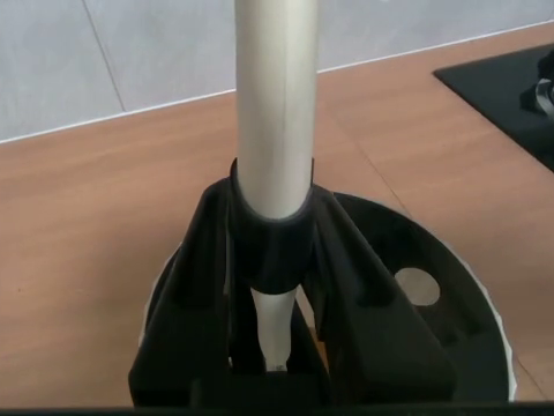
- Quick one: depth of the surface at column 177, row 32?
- 56.4cm.
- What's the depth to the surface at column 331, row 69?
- 71.8cm.
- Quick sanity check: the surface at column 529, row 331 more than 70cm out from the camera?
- No.
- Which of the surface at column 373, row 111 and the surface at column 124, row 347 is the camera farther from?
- The surface at column 373, row 111.
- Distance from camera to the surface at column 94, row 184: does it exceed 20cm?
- Yes.
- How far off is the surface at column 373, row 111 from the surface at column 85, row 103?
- 47.5cm.
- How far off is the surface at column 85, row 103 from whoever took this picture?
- 59.2cm.
